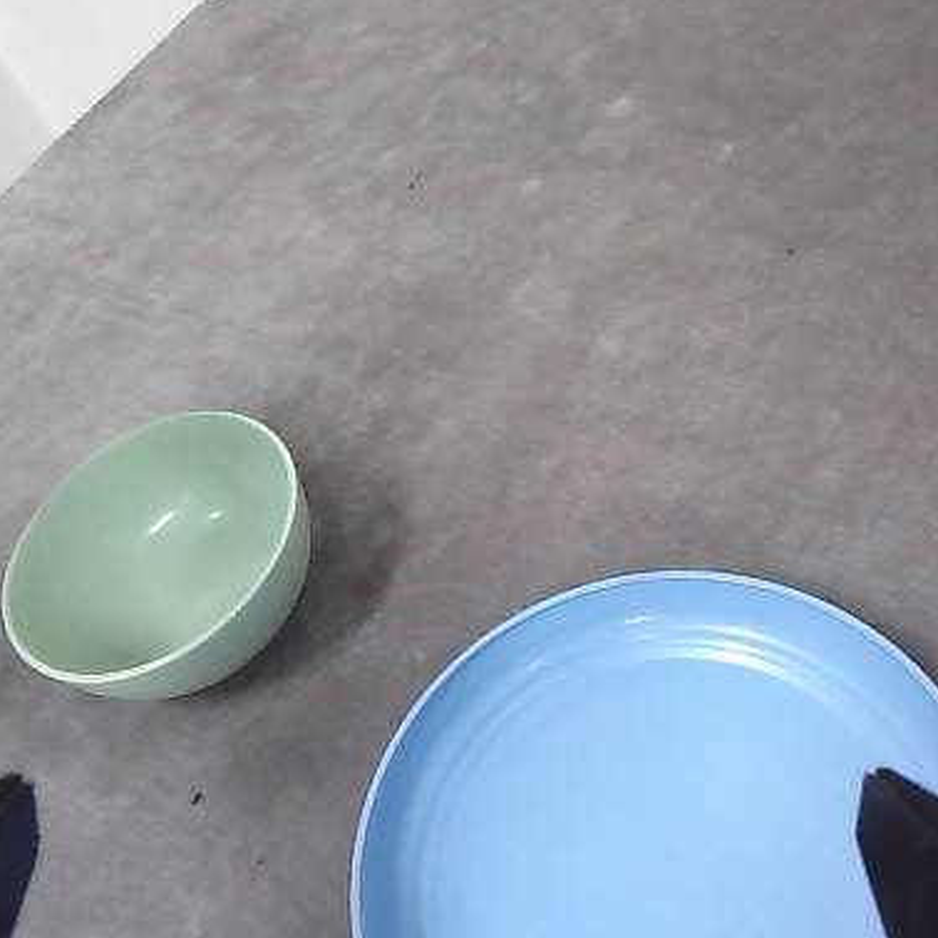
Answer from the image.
To face the plate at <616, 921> head-on, the hand should translate 2.1 in right and 6.7 in down.
Relative to the jaws, the side-to-side position of the bowl at <160, 562> is 5.3 in left.
In the gripper's forward direction, the gap from the tips to the plate measures 7.2 in.
